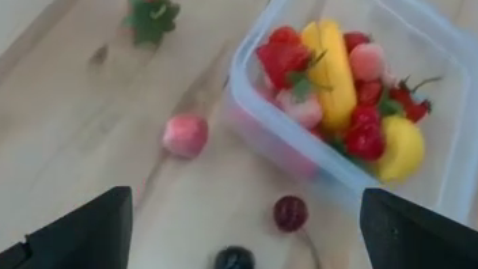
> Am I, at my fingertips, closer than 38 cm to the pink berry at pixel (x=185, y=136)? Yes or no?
Yes
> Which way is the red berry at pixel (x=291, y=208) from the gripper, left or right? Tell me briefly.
Right!
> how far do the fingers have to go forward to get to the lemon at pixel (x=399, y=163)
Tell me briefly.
Something like 17.5 cm.
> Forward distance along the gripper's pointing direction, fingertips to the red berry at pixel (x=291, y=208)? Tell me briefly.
Around 14.7 cm to go.
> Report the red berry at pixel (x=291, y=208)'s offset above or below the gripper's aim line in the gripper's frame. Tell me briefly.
8.6 cm down relative to the gripper axis.
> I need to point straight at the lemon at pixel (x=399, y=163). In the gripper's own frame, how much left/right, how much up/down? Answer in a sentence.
Move the gripper 11.8 cm to the right and 6.7 cm down.
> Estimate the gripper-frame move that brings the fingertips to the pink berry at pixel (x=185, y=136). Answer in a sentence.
The gripper should go 2.5 cm to the left, 4.0 cm down and 15.5 cm forward.
